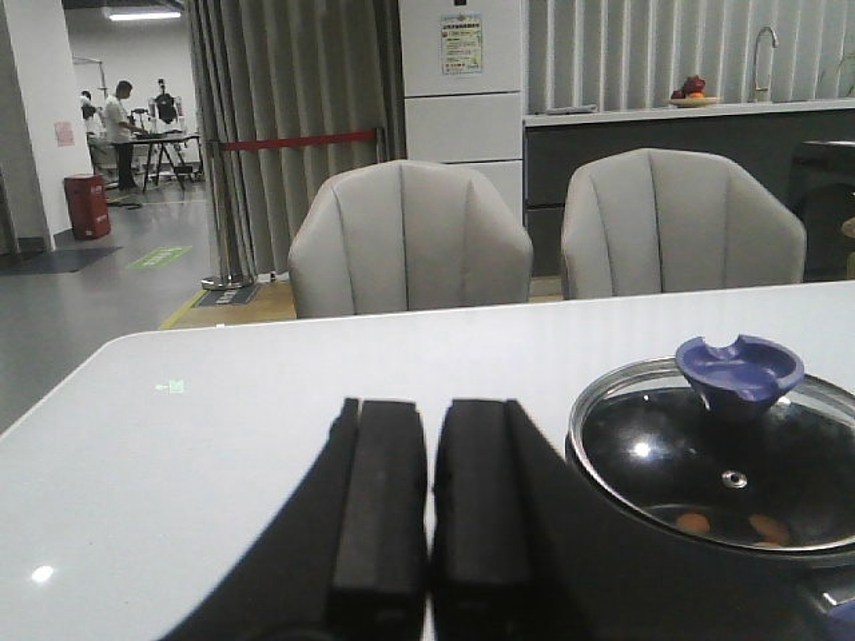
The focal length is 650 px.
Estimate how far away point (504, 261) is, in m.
1.288
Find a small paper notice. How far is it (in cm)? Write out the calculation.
Position in the image: (461, 30)
Edges: (441, 44), (482, 44)
Size in pixels = 482 − 441 = 41 px
Real size ≈ 19.1 cm
Distance from the camera = focal length × real size / size in pixels = 650 × 19.1 / 41 = 302.8 cm
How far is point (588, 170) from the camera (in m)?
1.370
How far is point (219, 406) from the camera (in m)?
0.635
